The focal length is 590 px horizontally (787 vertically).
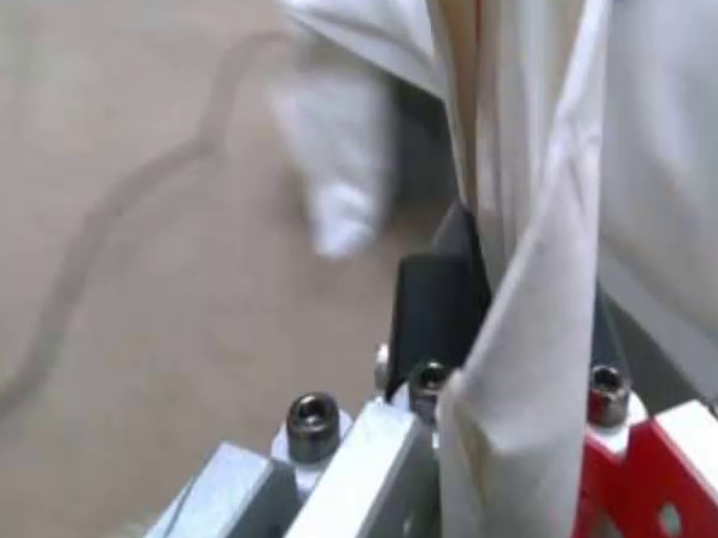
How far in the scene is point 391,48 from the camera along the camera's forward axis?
0.810 metres

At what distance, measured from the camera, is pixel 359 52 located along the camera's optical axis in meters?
0.814

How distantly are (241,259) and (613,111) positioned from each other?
598mm

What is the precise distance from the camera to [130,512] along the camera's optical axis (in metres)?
0.639

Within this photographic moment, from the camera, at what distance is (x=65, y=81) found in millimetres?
1207

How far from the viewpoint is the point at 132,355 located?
77.2 cm

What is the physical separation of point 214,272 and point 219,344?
11.7 centimetres

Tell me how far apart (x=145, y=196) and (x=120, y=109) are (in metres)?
0.242

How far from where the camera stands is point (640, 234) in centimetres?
44.1

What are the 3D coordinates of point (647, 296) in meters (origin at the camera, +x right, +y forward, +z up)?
(0.237, 0.457, -0.017)

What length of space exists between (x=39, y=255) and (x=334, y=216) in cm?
41.4

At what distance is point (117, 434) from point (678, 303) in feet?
1.946

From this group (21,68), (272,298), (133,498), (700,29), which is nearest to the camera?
(700,29)

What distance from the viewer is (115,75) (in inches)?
48.86

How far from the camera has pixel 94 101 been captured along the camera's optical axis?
1.169 meters

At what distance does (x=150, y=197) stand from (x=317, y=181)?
27.5 cm

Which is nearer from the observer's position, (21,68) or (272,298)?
(272,298)

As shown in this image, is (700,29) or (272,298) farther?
(272,298)

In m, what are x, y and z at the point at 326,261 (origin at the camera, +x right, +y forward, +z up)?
(-0.046, 0.915, 0.009)

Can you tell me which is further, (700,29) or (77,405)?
(77,405)

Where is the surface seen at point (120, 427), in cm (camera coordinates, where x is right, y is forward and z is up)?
(-26.6, 70.3, -13.4)

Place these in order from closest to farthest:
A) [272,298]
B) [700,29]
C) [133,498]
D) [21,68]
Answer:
[700,29], [133,498], [272,298], [21,68]

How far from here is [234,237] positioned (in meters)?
0.939
